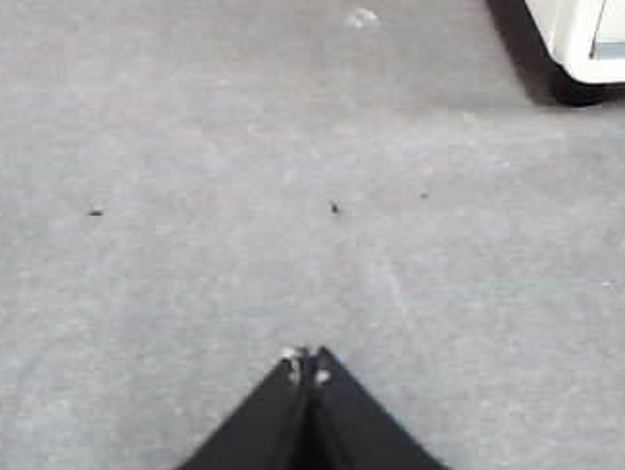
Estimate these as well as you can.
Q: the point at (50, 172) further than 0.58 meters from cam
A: no
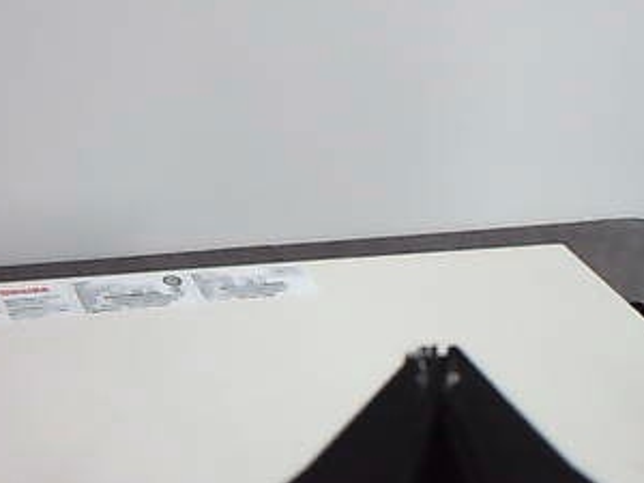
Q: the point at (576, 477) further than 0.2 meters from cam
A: no
